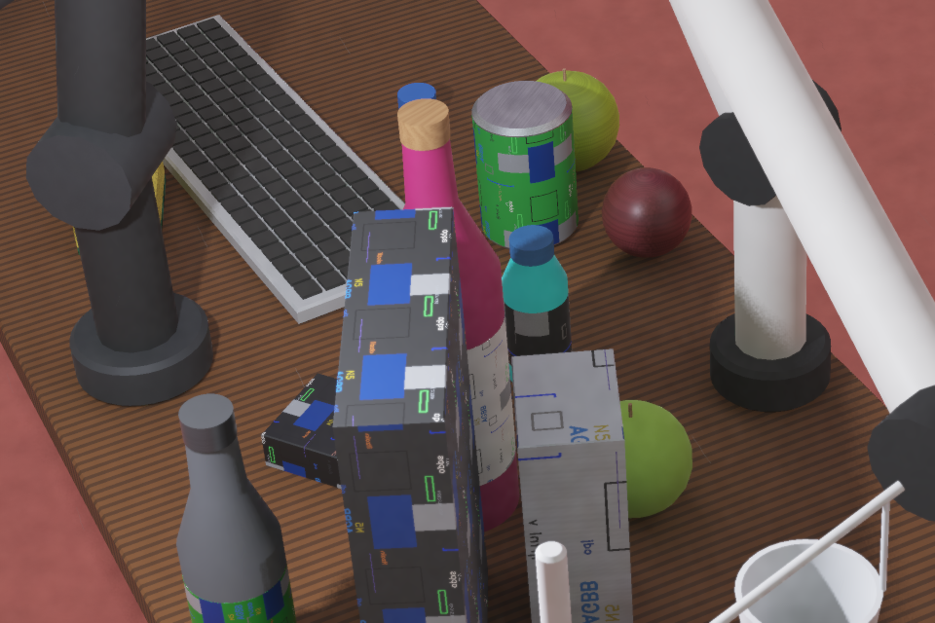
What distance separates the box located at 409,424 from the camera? 3.9 ft
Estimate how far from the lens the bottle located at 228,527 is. 4.3 ft
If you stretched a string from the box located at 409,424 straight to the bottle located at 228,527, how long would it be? 0.6 ft
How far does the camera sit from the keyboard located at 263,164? 6.2 ft
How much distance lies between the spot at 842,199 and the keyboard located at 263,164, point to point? 2.2 ft
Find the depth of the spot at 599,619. 4.7 ft
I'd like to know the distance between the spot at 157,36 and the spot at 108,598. 2.2 ft
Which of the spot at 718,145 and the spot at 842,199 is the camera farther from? the spot at 718,145
